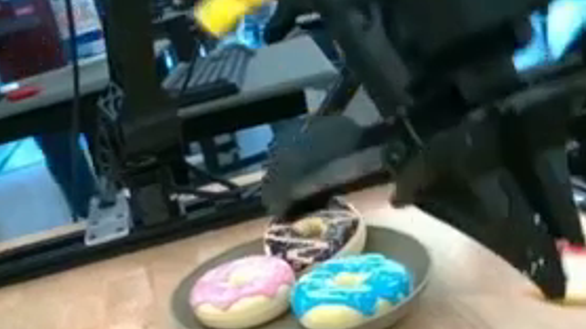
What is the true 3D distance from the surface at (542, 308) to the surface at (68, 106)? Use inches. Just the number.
34.9
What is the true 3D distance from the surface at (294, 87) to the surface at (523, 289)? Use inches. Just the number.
27.7
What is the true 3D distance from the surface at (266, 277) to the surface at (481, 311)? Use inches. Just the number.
5.9
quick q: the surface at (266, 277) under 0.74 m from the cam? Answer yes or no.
Yes.
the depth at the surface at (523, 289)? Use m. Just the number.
0.500
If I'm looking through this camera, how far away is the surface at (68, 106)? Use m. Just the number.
1.144
